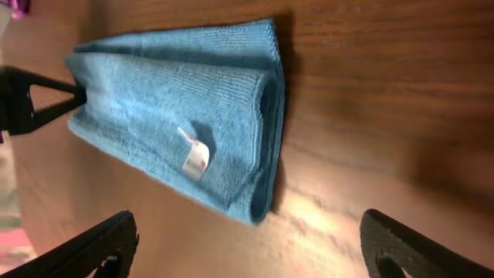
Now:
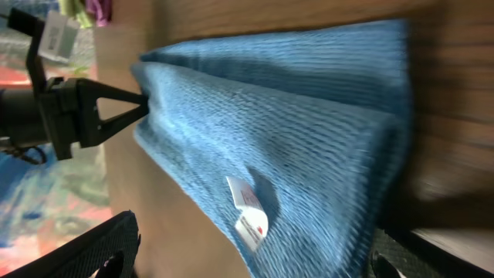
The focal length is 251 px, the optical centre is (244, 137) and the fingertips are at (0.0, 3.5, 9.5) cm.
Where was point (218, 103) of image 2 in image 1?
[166, 76]
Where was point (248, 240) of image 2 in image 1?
[194, 173]
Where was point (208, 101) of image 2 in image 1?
[157, 76]
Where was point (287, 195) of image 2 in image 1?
[220, 132]
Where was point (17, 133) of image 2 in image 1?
out of view
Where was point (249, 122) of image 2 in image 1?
[191, 85]
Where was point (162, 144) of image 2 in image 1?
[104, 127]
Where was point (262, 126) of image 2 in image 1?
[200, 86]
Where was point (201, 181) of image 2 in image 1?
[148, 147]
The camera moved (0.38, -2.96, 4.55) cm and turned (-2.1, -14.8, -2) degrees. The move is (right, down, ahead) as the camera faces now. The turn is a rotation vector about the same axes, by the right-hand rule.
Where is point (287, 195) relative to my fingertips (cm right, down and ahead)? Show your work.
In image 1: (220, 132)
Lens distortion: small
Without the rotation = (220, 132) rotated by (2.1, 14.8, 2) degrees = (286, 123)
Shift in y = 123 - 195 = -72 px
Pixels from centre = 123 - 137 = -14 px
Depth = (focal length * move down - pixels from centre * move ahead) / shift = (251 * (-2.96) - (-14) * 4.55) / (-72) = (-742.96 - (-63.7)) / (-72) = -679.26 / (-72) = 9.4 cm
Right of the camera = (x - centre x) * depth / focal length = (287 - 244) * 9.4 / 251 = 1.6 cm
Down from the camera = (y - centre y) * depth / focal length = (195 - 137) * 9.4 / 251 = 2.2 cm
Offset = (right, down, depth) - fingertips = (1.6, 2.2, 9.4) - (0.0, 3.5, 9.5) = (1.6, -1.3, -0.1) cm
Between the fingers? maybe
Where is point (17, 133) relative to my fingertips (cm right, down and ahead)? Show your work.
In image 1: out of view, so can't triangulate
Estimated depth ~ 22.0 cm
Right of the camera ~ -20.2 cm
Down from the camera ~ -0.4 cm
Offset = (right, down, depth) - fingertips = (-20.2, -0.4, 22.0) - (0.0, 3.5, 9.5) = (-20.2, -3.9, 12.5) cm
Between the fingers? no
